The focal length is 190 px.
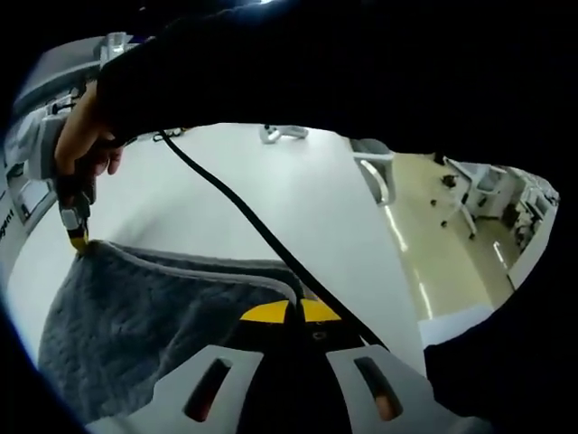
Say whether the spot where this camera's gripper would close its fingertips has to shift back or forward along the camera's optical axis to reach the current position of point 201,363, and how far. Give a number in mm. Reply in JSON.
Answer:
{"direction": "back", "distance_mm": 75}

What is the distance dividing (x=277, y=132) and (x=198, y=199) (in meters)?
0.294

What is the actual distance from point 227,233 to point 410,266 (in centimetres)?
140.2

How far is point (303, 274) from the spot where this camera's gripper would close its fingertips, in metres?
0.027

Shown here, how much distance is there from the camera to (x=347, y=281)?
0.156m

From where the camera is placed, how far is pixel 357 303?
0.456 feet

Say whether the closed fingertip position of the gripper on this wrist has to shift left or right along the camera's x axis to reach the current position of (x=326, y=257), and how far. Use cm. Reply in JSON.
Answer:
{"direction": "right", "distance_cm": 3.5}

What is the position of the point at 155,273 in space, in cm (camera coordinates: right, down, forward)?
(-12.2, 5.1, 13.4)

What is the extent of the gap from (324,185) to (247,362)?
0.862ft

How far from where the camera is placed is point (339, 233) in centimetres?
20.5

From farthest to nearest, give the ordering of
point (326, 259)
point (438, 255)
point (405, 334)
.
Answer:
point (438, 255) > point (326, 259) > point (405, 334)

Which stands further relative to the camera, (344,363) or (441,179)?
(441,179)

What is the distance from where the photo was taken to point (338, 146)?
45.2cm

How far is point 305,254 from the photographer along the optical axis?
183mm

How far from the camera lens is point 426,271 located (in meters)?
1.127

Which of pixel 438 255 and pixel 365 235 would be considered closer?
pixel 365 235

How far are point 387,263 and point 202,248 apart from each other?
0.192 meters

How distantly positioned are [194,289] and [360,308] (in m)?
0.132

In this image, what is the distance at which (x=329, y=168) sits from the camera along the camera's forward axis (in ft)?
1.117

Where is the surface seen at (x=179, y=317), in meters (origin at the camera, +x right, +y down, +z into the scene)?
(-0.083, 0.075, 0.109)

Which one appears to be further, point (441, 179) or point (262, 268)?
point (441, 179)

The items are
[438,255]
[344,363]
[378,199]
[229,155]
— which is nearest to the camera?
[344,363]

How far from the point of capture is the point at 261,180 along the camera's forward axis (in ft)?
0.994

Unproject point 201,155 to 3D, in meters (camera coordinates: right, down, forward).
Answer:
(-0.227, -0.153, 0.426)

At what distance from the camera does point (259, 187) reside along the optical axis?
0.934 feet

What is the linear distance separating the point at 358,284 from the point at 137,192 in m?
0.412

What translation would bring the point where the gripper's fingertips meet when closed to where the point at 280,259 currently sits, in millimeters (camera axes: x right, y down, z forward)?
(-9, -10, 53)
